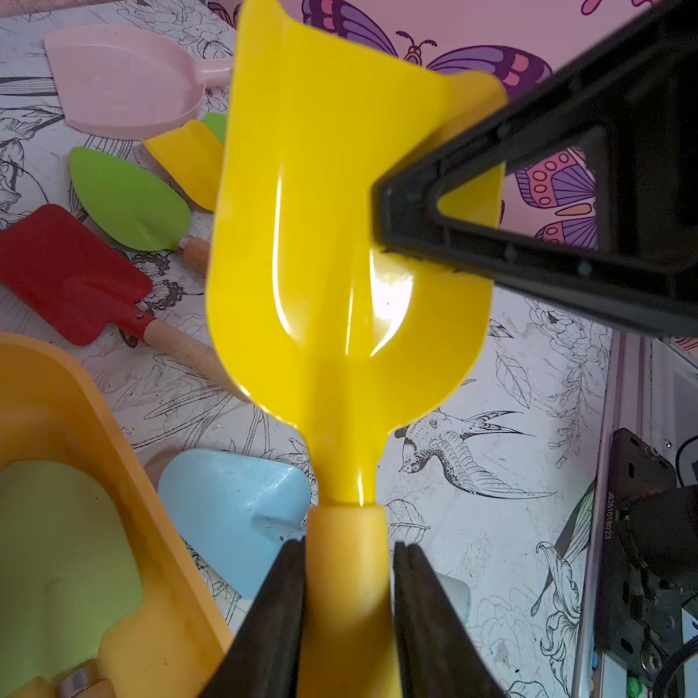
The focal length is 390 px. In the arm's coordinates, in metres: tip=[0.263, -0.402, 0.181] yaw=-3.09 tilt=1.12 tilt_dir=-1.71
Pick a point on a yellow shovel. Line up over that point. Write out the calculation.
Yellow shovel: at (346, 241)
Spot straight below the gripper: (252, 607)
Error right in the picture ≈ -0.017 m (as if seen from straight overhead; perspective puts the point's pixel right of the landing spot)
Error up in the picture ≈ 0.058 m
Picture right, in the arm's axes = (cos(yaw), sin(yaw)) = (cos(-3.09), sin(-3.09)) = (-0.999, -0.052)
Picture up, in the arm's axes = (-sin(yaw), cos(yaw)) = (0.052, -0.999)
Move = error right · picture right + error up · picture up = -0.017 · (-0.999, -0.052) + 0.058 · (0.052, -0.999) = (0.020, -0.057) m
Target = tip + move = (0.263, -0.402) + (0.020, -0.057) = (0.283, -0.459) m
Distance to move = √(0.020² + (-0.057)²) = 0.060 m
Lined up already (within 0.02 m)? 0.060 ≥ 0.02, so no
